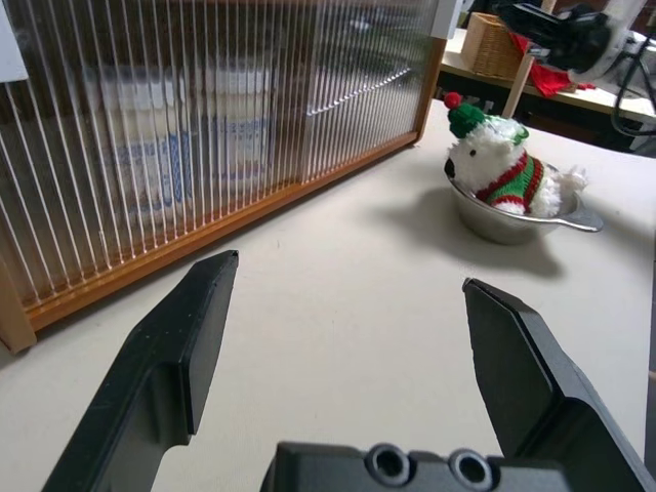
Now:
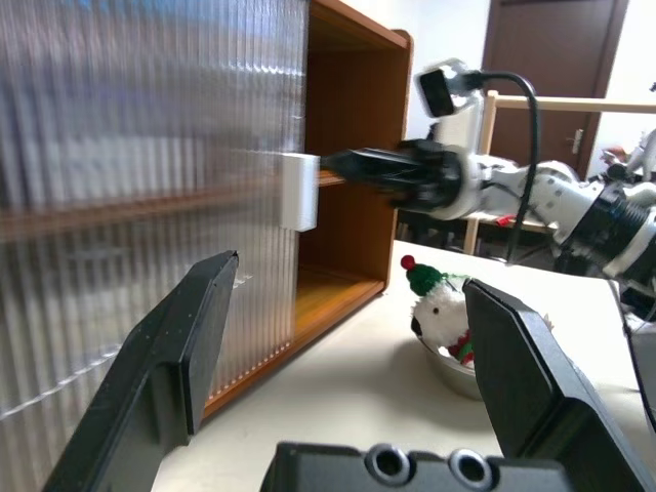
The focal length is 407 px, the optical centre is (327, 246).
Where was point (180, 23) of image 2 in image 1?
out of view
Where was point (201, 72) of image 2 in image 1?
out of view
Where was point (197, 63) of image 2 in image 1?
out of view
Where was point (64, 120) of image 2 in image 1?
out of view
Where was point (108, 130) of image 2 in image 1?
out of view
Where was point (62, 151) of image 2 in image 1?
out of view
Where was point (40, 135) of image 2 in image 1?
out of view
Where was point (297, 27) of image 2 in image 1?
out of view
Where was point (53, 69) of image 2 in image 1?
out of view
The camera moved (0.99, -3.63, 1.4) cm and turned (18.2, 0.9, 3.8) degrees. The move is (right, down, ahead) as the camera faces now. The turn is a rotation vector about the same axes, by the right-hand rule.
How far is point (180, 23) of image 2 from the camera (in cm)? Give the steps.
In image 1: out of view, so can't triangulate
Depth ≈ 21.9 cm
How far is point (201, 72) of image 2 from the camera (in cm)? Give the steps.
In image 1: out of view, so can't triangulate
Depth ≈ 23.4 cm
